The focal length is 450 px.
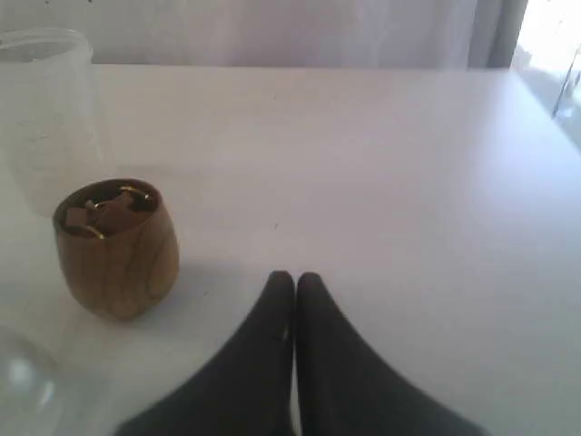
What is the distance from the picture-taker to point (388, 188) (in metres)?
0.454

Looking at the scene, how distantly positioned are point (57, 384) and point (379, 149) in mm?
386

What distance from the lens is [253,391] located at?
66 millimetres

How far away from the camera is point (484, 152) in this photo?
0.514m

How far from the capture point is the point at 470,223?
0.408m

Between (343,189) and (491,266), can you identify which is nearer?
(491,266)

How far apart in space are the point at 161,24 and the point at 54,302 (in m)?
0.531

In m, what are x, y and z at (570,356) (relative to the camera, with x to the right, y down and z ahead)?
(0.183, 0.104, 0.295)

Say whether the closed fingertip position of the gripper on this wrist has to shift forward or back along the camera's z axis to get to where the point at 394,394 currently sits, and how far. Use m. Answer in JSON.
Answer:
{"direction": "back", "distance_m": 0.054}

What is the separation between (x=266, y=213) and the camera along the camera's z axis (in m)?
0.420

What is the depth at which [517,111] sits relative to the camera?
1.985 ft

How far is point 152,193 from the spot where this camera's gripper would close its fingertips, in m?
0.206

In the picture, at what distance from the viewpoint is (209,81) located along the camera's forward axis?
27.58 inches

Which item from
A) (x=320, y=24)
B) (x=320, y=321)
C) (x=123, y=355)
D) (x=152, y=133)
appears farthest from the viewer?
(x=320, y=24)

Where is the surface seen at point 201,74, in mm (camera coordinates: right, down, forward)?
(-141, -198, 723)

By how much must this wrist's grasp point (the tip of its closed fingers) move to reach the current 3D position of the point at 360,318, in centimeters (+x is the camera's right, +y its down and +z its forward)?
(4.9, 5.3, 20.0)

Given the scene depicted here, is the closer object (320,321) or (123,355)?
(320,321)

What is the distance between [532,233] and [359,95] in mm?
330

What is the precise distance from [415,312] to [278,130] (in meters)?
0.309

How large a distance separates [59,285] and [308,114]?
37.0 centimetres

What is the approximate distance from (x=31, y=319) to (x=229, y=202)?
7.39 inches

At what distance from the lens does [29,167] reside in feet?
1.260

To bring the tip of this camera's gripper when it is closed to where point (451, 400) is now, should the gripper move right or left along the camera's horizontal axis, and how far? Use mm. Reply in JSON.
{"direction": "right", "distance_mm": 96}

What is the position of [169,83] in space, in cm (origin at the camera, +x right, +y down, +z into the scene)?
(-18.6, -17.7, 69.4)

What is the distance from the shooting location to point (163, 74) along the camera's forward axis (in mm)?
728

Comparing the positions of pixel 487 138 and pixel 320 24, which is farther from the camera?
pixel 320 24

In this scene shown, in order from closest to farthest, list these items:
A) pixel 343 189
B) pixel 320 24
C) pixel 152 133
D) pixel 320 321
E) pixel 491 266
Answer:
pixel 320 321 → pixel 491 266 → pixel 343 189 → pixel 152 133 → pixel 320 24
